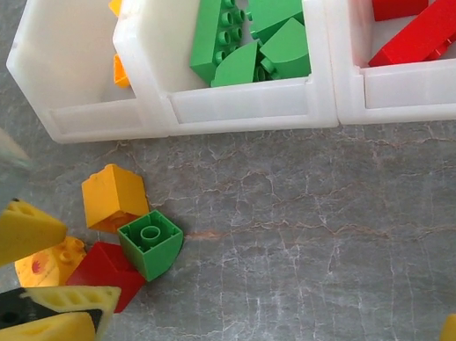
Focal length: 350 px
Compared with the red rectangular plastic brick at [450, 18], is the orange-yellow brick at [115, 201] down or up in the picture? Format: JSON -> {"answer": "down"}
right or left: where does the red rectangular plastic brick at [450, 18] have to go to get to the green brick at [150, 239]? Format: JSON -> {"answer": "left"}
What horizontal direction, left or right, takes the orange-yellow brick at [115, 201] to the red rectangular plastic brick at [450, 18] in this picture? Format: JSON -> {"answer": "right"}
